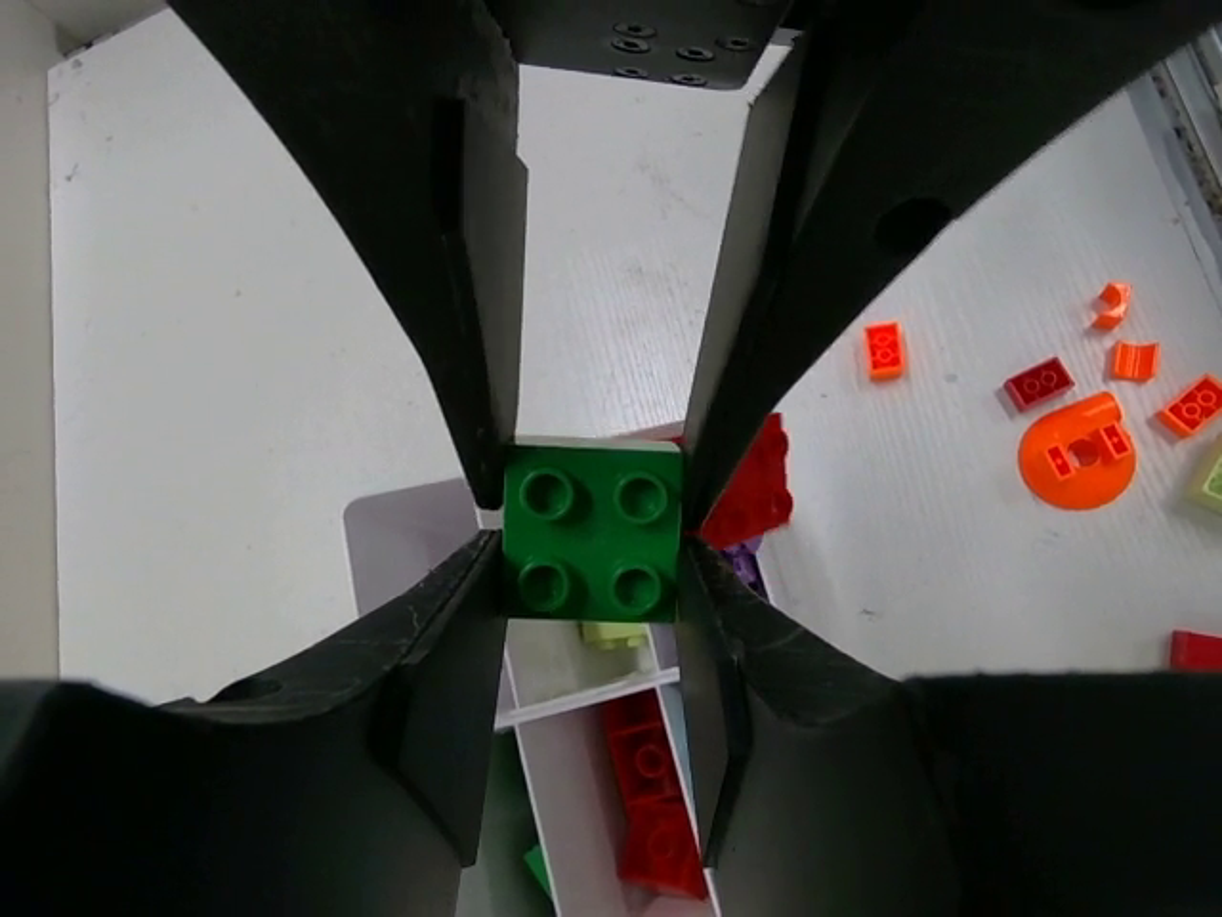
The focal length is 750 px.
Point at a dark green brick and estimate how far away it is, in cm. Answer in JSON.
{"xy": [590, 537], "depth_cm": 13.1}
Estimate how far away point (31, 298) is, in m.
0.541
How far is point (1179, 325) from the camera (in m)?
0.335
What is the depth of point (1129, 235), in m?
0.347
